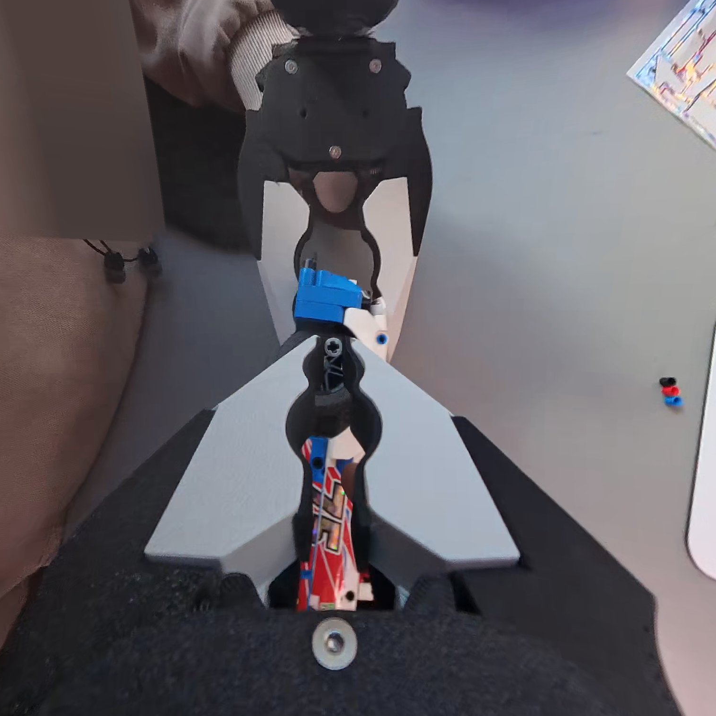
Find the depth of point (x=176, y=119). [cm] Reply in plain English.
Answer:
29.4 centimeters, roughly.
What is the distance between the camera and point (x=458, y=527)? [cm] Reply in plain English.
Answer:
It's about 6.8 centimeters away.
Farther one, point (x=38, y=257) or point (x=440, y=538)? Reply in plain English.
Answer:
It would be point (x=38, y=257).
Next, the distance between point (x=440, y=538) and point (x=176, y=119). [cm] Reply in plain English.
Answer:
approx 34.7 centimeters
